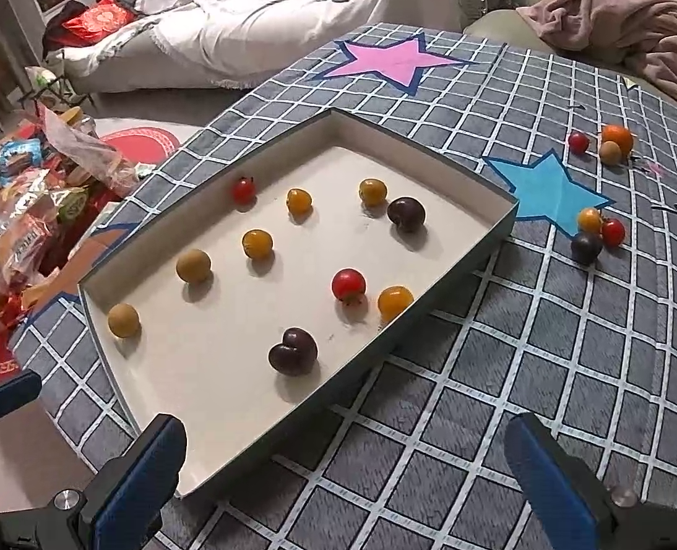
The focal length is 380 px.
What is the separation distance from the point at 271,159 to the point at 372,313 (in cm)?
18.6

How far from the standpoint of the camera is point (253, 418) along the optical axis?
0.216 metres

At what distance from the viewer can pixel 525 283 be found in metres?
0.249

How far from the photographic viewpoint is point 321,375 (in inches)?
8.94

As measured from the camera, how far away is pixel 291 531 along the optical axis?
0.174 m

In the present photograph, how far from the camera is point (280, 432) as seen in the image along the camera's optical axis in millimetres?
190

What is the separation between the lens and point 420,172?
1.035 ft

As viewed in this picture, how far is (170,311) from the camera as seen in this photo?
0.273 meters

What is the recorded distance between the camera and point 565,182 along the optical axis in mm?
306

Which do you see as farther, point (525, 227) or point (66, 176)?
point (66, 176)

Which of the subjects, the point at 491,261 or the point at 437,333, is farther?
the point at 491,261

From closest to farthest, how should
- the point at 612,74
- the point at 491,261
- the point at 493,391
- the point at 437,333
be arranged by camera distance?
the point at 493,391 < the point at 437,333 < the point at 491,261 < the point at 612,74

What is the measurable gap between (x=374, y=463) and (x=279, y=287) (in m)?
0.138

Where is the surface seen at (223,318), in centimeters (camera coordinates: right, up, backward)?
(-8.2, -3.0, -26.2)

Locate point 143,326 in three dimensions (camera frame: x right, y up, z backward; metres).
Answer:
(-0.153, -0.038, -0.269)

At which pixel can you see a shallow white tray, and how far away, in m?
(297, 273), 0.276 m

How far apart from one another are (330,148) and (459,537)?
343 mm

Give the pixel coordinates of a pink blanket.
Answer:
(663, 36)

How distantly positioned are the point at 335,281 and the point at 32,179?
760mm
